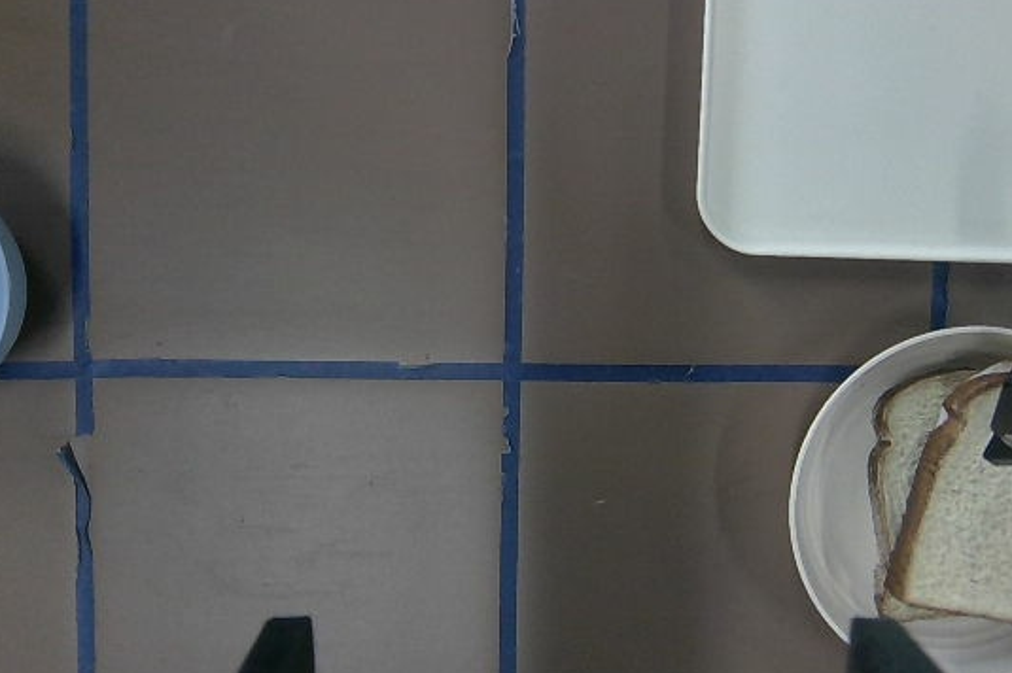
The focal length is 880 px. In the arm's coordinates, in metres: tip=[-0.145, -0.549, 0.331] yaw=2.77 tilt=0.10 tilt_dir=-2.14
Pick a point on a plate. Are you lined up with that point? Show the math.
Plate: pixel (978, 653)
Where the gripper would land: (522, 420)
Gap right in the picture ≈ 0.254 m
Gap up in the picture ≈ -0.136 m
Picture right, in the arm's axes = (cos(yaw), sin(yaw)) = (cos(2.77), sin(2.77)) = (-0.932, 0.363)
Picture up, in the arm's axes = (-sin(yaw), cos(yaw)) = (-0.363, -0.932)
Move = gap right × picture right + gap up × picture up = 0.254 × (-0.932, 0.363) + (-0.136) × (-0.363, -0.932) = (-0.187, 0.219) m
Target = tip + move = (-0.145, -0.549) + (-0.187, 0.219) = (-0.332, -0.330) m
Distance to move = √((-0.187)² + 0.219²) = 0.288 m
Lined up (within 0.02 m)? 0.288 ≥ 0.02, so no
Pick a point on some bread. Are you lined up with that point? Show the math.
Bread: pixel (986, 549)
Where the gripper would land: (522, 420)
Gap right in the picture ≈ 0.245 m
Gap up in the picture ≈ -0.071 m
Picture right, in the arm's axes = (cos(yaw), sin(yaw)) = (cos(2.77), sin(2.77)) = (-0.932, 0.363)
Picture up, in the arm's axes = (-sin(yaw), cos(yaw)) = (-0.363, -0.932)
Move = gap right × picture right + gap up × picture up = 0.245 × (-0.932, 0.363) + (-0.071) × (-0.363, -0.932) = (-0.203, 0.155) m
Target = tip + move = (-0.145, -0.549) + (-0.203, 0.155) = (-0.348, -0.394) m
Distance to move = √((-0.203)² + 0.155²) = 0.255 m
Lined up (within 0.02 m)? 0.255 ≥ 0.02, so no
